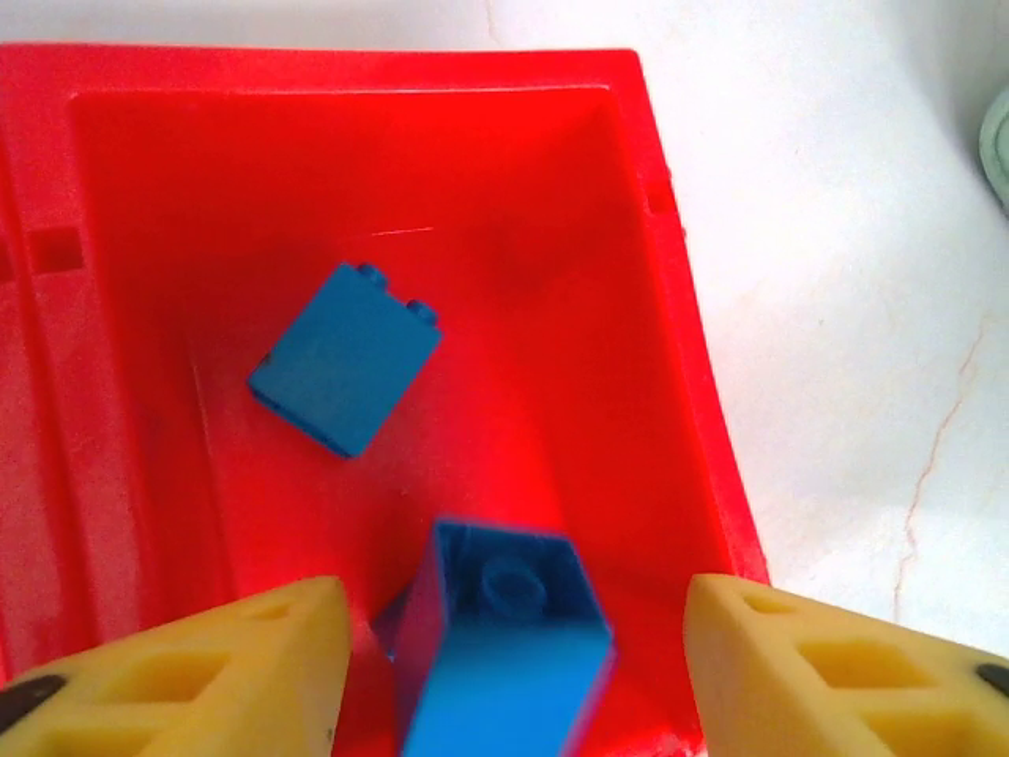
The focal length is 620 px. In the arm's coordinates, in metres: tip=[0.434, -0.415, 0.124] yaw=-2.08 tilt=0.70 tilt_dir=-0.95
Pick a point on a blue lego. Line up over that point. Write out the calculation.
Blue lego: pixel (335, 377)
Where the gripper would land: (409, 551)
Error right in the picture ≈ -0.025 m
Error up in the picture ≈ 0.045 m
Picture right, in the arm's axes = (cos(yaw), sin(yaw)) = (cos(-2.08), sin(-2.08)) = (-0.487, -0.873)
Picture up, in the arm's axes = (-sin(yaw), cos(yaw)) = (0.873, -0.487)
Move = error right × picture right + error up × picture up = -0.025 × (-0.487, -0.873) + 0.045 × (0.873, -0.487) = (0.051, 0.000) m
Goal = tip + move = (0.434, -0.415) + (0.051, 0.000) = (0.485, -0.415) m
Length of the move = √(0.051² + 0.000²) = 0.051 m
Lined up before moving (within 0.02 m)? 0.051 ≥ 0.02, so no
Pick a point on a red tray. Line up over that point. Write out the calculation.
Red tray: pixel (186, 190)
Where the gripper would land: (409, 551)
Error right in the picture ≈ -0.057 m
Error up in the picture ≈ 0.082 m
Picture right, in the arm's axes = (cos(yaw), sin(yaw)) = (cos(-2.08), sin(-2.08)) = (-0.487, -0.873)
Picture up, in the arm's axes = (-sin(yaw), cos(yaw)) = (0.873, -0.487)
Move = error right × picture right + error up × picture up = -0.057 × (-0.487, -0.873) + 0.082 × (0.873, -0.487) = (0.099, 0.010) m
Goal = tip + move = (0.434, -0.415) + (0.099, 0.010) = (0.533, -0.405) m
Length of the move = √(0.099² + 0.010²) = 0.100 m
Lined up before moving (within 0.02 m)? 0.100 ≥ 0.02, so no
